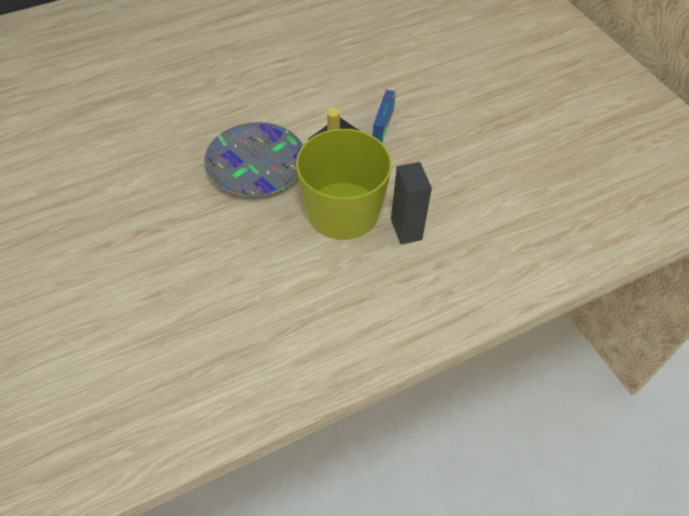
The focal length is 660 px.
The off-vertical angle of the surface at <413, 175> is 90 deg.
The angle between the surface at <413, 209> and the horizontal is 90 deg.
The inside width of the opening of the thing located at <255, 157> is 5.0 in.
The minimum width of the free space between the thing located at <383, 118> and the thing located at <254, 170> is 3.7 in.
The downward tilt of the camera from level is 55 deg.
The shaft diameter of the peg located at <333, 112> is 0.6 in.
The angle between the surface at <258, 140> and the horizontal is 2 deg.
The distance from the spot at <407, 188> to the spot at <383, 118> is 7.5 in.
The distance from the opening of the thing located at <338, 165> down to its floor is 3.3 in.
